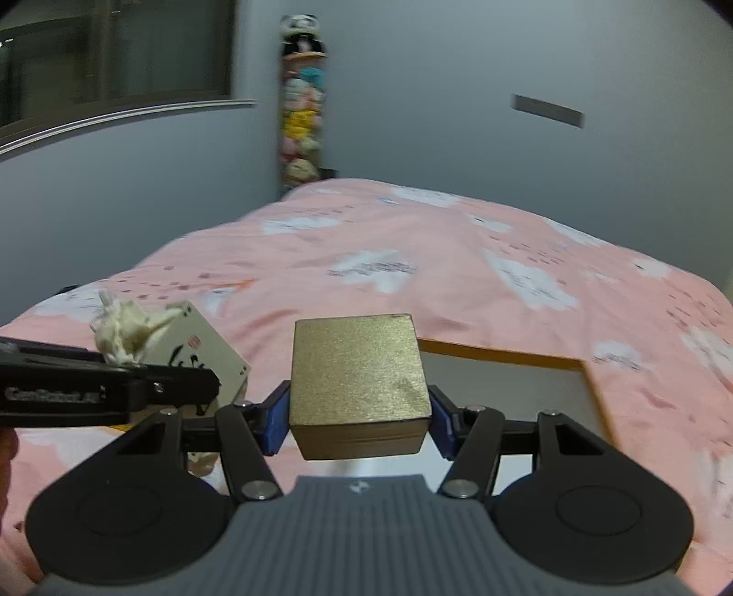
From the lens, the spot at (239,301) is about 57.9 cm away.
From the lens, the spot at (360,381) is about 12.7 cm away.
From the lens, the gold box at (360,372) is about 13.0 cm away.
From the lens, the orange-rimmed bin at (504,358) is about 33.4 cm away.
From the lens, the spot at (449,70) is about 166.7 cm away.
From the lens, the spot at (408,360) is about 13.2 cm away.
